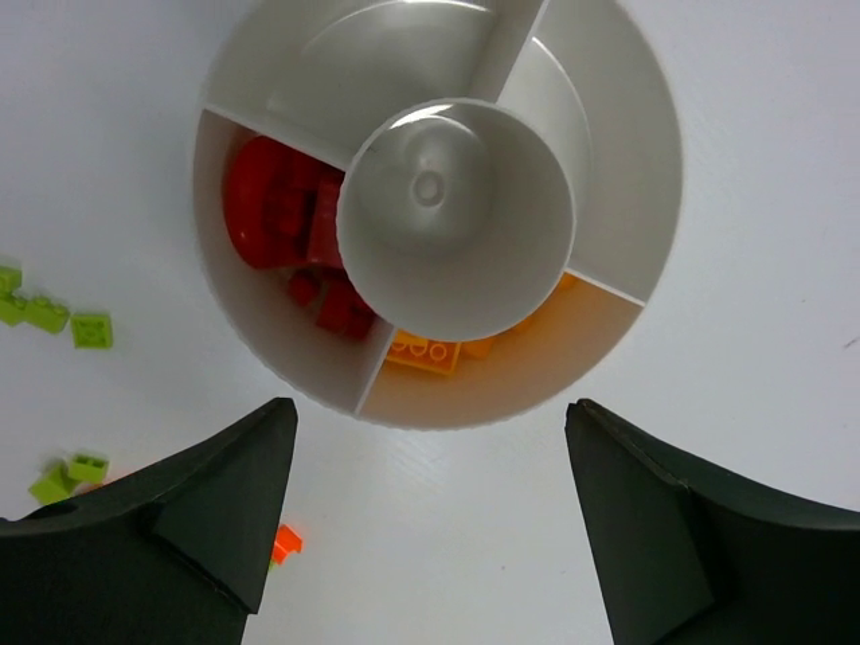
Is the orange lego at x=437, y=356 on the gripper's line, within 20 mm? no
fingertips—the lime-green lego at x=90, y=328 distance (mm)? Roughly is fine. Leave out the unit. 192
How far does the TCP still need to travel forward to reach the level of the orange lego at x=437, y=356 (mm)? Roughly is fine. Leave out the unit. 46
